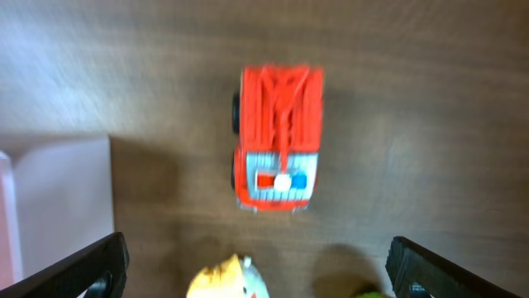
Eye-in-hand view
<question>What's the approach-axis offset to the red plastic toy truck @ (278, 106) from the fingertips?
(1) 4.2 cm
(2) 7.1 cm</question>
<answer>2</answer>
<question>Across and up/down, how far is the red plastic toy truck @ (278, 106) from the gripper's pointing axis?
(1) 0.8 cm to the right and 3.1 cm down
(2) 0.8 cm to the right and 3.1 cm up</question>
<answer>2</answer>
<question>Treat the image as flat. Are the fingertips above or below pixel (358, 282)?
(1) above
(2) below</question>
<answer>1</answer>
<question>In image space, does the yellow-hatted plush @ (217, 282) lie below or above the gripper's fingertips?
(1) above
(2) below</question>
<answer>2</answer>
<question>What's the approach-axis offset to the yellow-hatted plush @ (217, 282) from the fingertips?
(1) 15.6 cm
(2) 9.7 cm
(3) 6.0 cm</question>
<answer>3</answer>
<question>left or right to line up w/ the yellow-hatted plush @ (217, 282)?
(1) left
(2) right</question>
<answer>1</answer>
